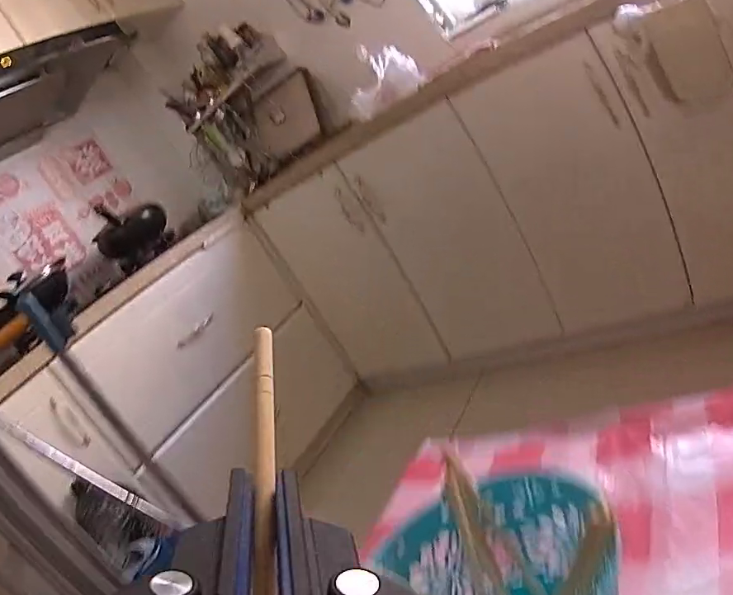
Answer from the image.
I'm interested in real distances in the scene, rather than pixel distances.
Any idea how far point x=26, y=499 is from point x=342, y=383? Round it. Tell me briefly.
Roughly 1.3 meters.
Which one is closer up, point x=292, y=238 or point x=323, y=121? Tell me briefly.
Pretty sure it's point x=292, y=238.
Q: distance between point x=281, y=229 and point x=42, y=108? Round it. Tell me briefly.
~1.0 meters
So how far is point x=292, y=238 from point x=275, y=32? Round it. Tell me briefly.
About 0.9 meters apart.
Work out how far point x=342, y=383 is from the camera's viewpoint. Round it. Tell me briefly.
Looks like 1.7 meters.
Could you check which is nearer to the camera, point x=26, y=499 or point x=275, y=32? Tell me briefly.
Point x=26, y=499 is closer.
